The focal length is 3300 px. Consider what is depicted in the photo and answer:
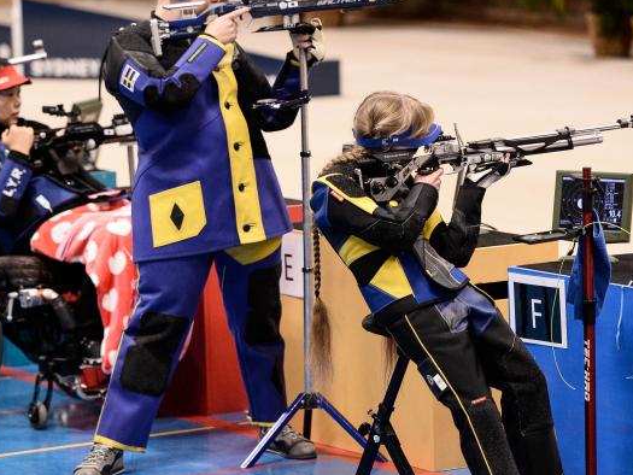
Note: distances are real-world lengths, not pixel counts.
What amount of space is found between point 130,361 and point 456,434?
1.14 metres

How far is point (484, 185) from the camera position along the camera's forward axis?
30.8 ft

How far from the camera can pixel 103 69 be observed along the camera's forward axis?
11.2 meters

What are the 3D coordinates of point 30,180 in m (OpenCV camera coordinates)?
(-1.12, -0.22, 12.94)

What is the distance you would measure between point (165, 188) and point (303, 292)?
39.5 inches

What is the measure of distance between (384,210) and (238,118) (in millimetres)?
1991

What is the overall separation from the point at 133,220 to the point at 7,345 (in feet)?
13.2

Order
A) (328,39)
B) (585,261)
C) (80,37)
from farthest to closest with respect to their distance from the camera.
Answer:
(328,39) > (80,37) > (585,261)

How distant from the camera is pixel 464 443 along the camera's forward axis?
9176 millimetres

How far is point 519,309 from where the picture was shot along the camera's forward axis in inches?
406

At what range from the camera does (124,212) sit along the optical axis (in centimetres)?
1279

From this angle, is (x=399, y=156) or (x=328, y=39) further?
(x=328, y=39)

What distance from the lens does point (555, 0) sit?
3568cm

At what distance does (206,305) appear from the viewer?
12.9 metres

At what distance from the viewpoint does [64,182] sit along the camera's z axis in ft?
43.2

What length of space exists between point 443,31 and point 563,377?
32.7 m

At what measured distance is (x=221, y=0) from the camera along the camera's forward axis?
11332mm

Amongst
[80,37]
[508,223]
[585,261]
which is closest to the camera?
[585,261]

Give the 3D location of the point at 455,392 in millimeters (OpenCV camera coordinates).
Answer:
(387, 432, 9216)

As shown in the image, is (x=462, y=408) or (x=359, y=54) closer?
(x=462, y=408)

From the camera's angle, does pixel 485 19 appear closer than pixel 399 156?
No

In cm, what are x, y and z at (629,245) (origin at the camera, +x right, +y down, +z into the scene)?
(170, 4, 1788)

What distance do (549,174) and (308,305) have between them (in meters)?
11.9
